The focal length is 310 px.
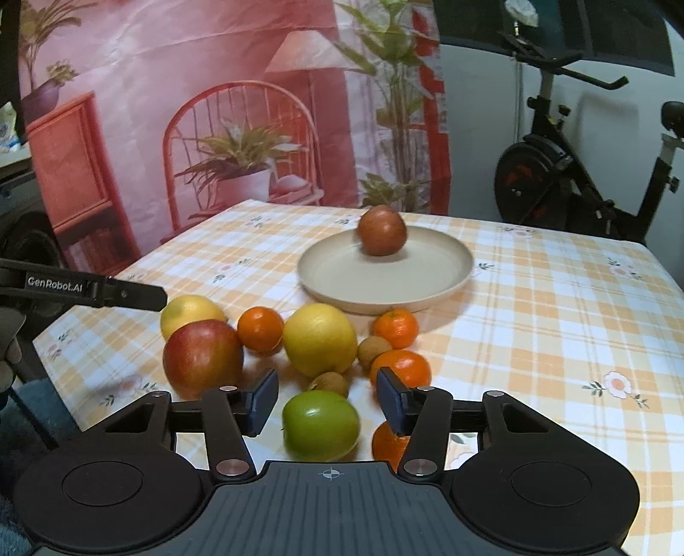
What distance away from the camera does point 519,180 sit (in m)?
1.159

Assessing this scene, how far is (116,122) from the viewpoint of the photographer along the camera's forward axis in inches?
21.39

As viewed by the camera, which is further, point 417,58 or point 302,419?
point 417,58

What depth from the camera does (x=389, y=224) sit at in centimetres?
36.6

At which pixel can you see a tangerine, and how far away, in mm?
[389, 445], 159 mm

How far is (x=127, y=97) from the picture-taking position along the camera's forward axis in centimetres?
52.5

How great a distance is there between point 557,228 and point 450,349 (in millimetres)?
1198

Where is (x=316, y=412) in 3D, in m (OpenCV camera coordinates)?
(-0.006, 0.058, 0.157)

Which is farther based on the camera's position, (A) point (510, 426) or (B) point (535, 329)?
(B) point (535, 329)

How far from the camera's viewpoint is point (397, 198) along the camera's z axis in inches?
39.01

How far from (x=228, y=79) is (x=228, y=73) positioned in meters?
0.017

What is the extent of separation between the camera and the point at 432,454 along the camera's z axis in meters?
0.061

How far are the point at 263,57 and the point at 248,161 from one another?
0.948 ft

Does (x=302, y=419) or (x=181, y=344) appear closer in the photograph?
(x=302, y=419)

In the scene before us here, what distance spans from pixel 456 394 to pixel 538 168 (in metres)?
1.269

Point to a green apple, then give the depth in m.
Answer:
[321,426], 0.153 m

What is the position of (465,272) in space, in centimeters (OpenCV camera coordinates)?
(14.5, -2.8, 31.2)

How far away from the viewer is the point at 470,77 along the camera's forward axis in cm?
113.6

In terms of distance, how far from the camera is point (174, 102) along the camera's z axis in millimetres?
589
